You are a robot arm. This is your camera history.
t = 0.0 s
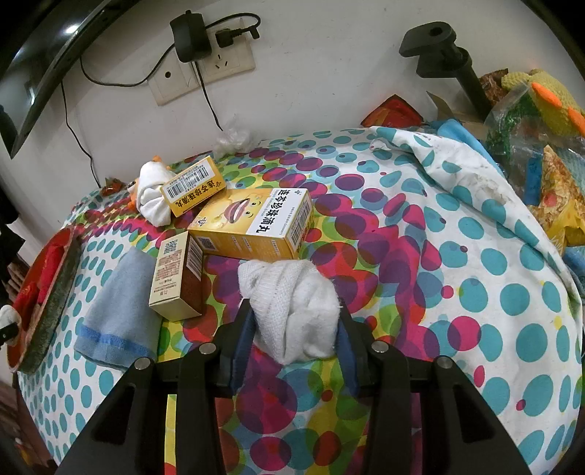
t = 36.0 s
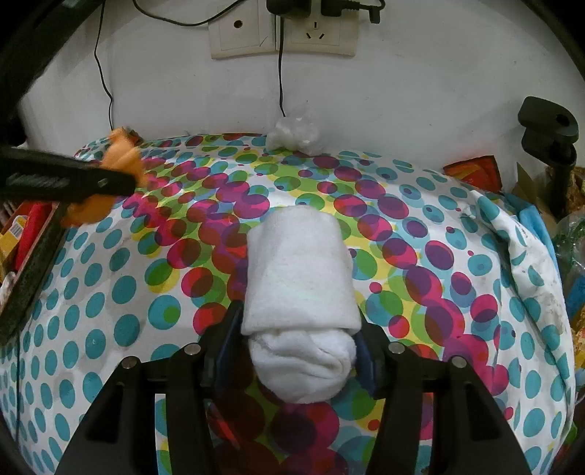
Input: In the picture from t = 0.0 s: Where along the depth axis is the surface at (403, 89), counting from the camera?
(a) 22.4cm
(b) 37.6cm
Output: a
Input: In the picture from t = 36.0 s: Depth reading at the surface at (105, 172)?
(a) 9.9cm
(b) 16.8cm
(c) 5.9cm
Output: a
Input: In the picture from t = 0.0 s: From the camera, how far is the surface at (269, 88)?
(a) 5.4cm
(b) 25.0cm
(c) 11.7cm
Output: b
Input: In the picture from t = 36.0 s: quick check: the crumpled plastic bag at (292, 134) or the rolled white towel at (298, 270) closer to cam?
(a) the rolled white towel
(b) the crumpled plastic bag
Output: a
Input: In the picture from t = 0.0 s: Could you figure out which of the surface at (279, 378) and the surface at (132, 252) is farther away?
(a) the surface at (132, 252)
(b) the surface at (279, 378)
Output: a
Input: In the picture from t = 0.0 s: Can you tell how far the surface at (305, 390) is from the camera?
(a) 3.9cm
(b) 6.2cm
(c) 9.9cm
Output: c
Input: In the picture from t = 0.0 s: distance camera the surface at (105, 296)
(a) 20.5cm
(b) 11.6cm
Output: b
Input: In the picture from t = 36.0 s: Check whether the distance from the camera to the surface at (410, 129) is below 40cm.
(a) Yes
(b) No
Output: a
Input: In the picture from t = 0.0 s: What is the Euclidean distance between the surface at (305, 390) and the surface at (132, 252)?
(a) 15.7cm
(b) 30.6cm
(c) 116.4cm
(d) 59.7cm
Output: a
